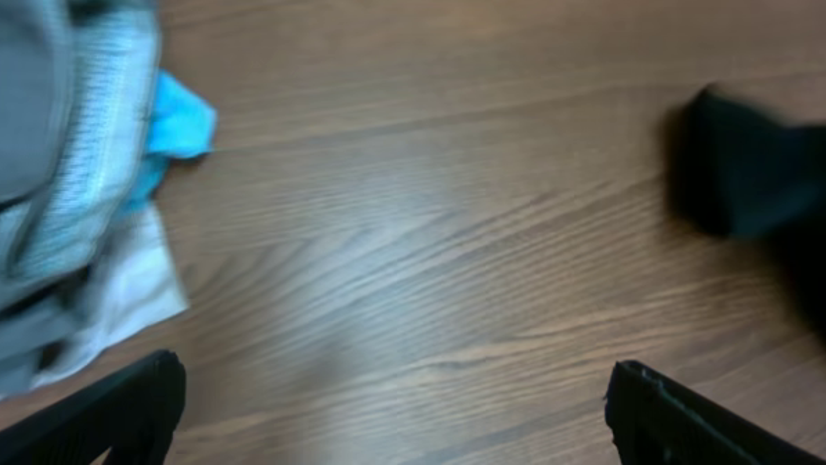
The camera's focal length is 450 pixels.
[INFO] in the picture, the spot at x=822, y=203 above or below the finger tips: above
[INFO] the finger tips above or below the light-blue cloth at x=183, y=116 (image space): below
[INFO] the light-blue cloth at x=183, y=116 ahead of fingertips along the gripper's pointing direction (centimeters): 25.6
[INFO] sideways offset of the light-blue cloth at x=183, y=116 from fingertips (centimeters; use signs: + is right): -15.8
